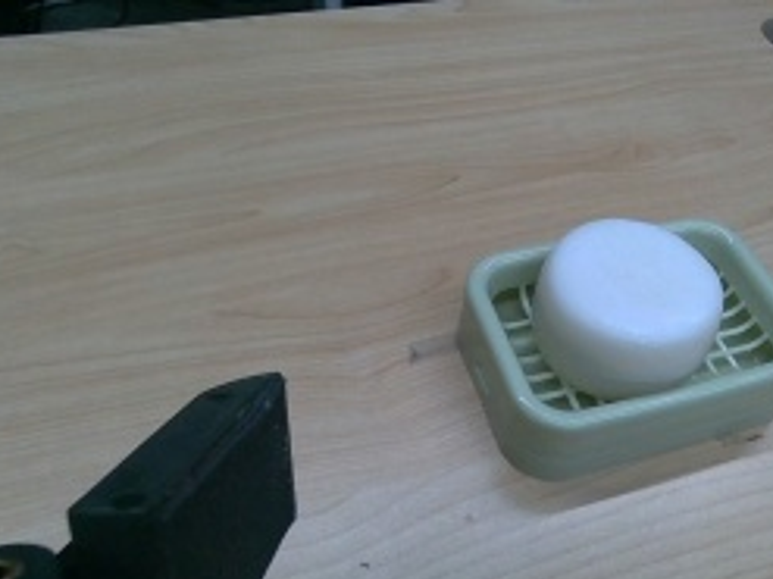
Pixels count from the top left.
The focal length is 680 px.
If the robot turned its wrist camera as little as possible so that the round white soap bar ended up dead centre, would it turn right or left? right
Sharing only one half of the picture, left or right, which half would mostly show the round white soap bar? right
